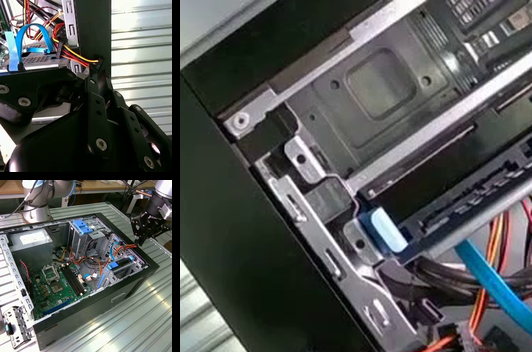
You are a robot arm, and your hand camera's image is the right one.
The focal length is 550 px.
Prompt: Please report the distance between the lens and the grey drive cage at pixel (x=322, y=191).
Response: About 19.7 cm from the camera.

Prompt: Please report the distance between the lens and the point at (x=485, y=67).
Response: About 33.4 cm from the camera.

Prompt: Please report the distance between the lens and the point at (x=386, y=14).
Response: About 18.1 cm from the camera.

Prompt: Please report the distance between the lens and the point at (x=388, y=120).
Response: About 34.7 cm from the camera.

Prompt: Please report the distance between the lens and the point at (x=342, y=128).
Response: About 34.5 cm from the camera.

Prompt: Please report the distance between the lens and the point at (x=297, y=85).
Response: About 18.0 cm from the camera.

